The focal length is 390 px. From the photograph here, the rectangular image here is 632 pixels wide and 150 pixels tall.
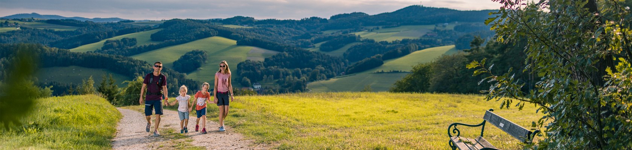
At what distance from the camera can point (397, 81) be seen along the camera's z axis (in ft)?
227

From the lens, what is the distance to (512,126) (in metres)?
7.14

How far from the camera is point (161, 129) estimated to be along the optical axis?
12.7 m

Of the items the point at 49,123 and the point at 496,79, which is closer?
the point at 496,79

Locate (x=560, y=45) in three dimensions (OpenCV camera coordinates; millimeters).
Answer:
(2660, -325, 4273)

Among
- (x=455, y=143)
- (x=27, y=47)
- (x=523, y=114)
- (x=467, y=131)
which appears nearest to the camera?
(x=27, y=47)

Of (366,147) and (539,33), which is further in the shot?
(366,147)

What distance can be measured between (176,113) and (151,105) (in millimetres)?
6655

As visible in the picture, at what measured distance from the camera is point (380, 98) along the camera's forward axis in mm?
27500

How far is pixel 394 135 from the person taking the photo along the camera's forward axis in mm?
11281

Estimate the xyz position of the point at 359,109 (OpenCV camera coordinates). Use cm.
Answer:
(220, 176, 2012)

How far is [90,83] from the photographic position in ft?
154

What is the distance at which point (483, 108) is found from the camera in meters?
23.3

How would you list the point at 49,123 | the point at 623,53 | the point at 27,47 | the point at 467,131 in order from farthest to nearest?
the point at 467,131 > the point at 49,123 > the point at 623,53 > the point at 27,47

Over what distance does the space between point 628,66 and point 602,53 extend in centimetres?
37

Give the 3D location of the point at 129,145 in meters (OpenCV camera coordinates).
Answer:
(-4.74, 1.79, 9.99)

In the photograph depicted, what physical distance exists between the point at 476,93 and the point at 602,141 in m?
46.8

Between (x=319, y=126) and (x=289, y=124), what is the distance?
108cm

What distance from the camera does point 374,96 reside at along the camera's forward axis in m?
28.7

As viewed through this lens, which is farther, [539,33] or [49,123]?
[49,123]

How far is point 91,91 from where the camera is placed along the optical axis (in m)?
42.1

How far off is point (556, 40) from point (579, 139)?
112 centimetres

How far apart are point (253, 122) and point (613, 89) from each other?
38.0 ft
